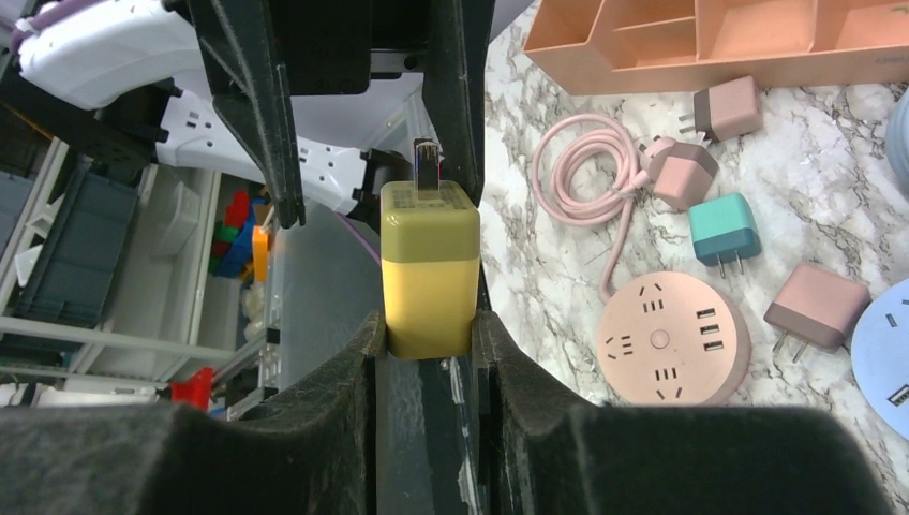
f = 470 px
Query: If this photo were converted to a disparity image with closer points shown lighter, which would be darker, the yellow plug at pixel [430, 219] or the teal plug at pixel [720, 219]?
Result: the teal plug
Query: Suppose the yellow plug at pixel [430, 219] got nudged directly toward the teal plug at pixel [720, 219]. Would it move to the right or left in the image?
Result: right
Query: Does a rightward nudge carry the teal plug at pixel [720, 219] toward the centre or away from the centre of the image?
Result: away from the centre
